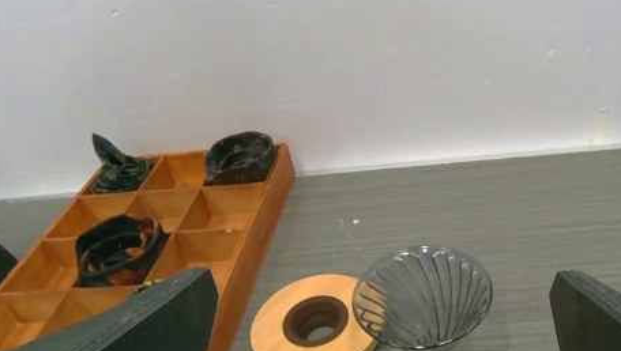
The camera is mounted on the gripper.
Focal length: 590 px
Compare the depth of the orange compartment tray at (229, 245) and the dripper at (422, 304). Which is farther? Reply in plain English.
In terms of distance to the camera, between the orange compartment tray at (229, 245) and the dripper at (422, 304) the larger belongs to the orange compartment tray.
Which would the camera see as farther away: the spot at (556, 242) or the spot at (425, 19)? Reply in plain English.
In this photo, of the spot at (556, 242) and the spot at (425, 19), the more distant one is the spot at (425, 19).
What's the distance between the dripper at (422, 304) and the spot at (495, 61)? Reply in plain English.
A straight line from the dripper at (422, 304) to the spot at (495, 61) would be 33.2 cm long.
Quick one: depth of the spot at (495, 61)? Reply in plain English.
The distance from the camera to the spot at (495, 61) is 68.3 cm.
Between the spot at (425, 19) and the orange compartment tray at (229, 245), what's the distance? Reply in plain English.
Straight-line distance, the spot at (425, 19) to the orange compartment tray at (229, 245): 33.7 cm.
